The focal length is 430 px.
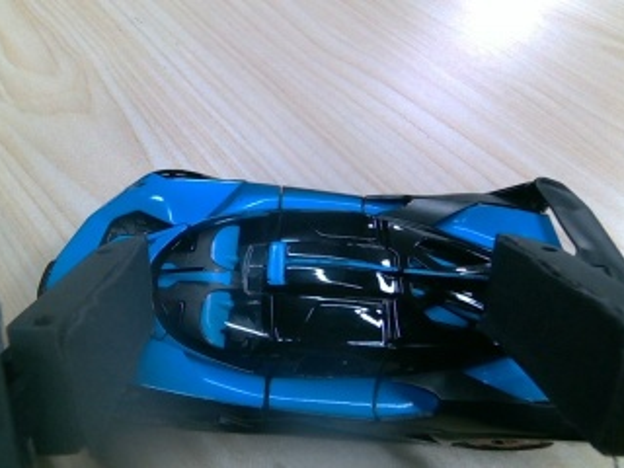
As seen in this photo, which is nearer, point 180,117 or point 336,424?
point 336,424

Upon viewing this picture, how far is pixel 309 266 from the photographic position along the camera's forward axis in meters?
0.098

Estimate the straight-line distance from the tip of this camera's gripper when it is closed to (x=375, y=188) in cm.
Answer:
5.7

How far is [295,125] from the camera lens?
173mm

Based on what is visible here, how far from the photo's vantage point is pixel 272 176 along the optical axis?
6.18 inches

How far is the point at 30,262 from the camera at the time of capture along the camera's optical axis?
0.126 meters

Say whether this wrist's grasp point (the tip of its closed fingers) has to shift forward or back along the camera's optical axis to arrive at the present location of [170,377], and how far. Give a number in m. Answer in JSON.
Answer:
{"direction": "back", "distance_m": 0.023}

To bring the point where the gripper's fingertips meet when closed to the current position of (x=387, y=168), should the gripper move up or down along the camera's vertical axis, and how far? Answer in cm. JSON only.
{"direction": "up", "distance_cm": 3.2}

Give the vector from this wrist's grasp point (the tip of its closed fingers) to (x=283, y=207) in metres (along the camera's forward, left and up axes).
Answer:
(0.007, 0.008, 0.014)

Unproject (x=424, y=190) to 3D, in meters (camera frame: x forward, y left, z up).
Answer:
(0.162, -0.042, 0.016)

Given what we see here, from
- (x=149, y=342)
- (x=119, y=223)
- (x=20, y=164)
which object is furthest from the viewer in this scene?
(x=20, y=164)

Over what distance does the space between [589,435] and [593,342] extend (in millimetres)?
14

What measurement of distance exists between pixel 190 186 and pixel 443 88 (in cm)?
13.4

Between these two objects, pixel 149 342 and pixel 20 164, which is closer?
pixel 149 342

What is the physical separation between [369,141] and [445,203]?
5.9 cm

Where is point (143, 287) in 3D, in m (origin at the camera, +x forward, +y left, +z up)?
(0.083, 0.034, -0.011)

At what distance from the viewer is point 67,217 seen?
0.137m

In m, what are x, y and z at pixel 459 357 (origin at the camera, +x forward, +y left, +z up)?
(0.099, -0.033, -0.028)

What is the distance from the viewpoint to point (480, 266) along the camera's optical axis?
4.11 inches

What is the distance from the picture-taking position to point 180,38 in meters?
0.197

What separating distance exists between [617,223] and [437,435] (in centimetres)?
11.7

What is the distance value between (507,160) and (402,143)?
4.3 cm

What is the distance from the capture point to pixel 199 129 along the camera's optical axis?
6.53 inches

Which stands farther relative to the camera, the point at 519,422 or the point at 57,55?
the point at 57,55

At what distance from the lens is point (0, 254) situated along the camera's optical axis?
126 mm

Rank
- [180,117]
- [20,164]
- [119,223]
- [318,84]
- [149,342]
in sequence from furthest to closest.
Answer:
[318,84], [180,117], [20,164], [119,223], [149,342]
